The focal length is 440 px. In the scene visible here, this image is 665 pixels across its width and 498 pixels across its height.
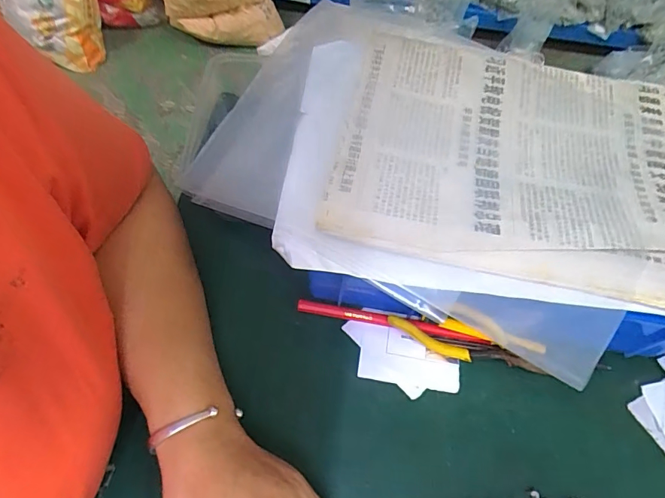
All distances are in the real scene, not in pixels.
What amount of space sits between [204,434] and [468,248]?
188 millimetres

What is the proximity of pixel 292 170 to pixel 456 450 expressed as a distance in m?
0.224

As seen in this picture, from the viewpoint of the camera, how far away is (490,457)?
29.9 cm

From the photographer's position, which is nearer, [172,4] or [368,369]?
[368,369]

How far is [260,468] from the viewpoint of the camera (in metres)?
0.239

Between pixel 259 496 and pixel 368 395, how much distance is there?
0.118 meters

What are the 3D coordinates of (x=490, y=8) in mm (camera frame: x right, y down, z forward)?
(585, -891, 1640)

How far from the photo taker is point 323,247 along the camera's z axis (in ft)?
0.871

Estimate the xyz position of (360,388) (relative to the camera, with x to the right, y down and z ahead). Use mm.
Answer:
(21, 103, 321)

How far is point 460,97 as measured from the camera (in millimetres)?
338

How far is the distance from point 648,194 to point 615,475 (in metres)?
0.188

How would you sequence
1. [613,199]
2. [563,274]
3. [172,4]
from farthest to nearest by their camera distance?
[172,4]
[613,199]
[563,274]

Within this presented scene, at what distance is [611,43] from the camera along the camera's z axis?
1.502 m

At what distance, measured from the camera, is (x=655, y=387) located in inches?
13.02

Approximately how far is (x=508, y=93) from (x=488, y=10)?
1.612m

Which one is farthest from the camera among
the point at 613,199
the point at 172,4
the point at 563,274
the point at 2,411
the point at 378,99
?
the point at 172,4

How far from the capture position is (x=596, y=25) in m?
1.437

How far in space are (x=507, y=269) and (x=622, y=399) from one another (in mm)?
159

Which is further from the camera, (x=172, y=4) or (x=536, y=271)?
(x=172, y=4)

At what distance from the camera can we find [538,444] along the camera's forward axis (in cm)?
30.3

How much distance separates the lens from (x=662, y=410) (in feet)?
1.056

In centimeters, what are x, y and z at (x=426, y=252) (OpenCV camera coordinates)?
(5.8, 0.2, 26.9)
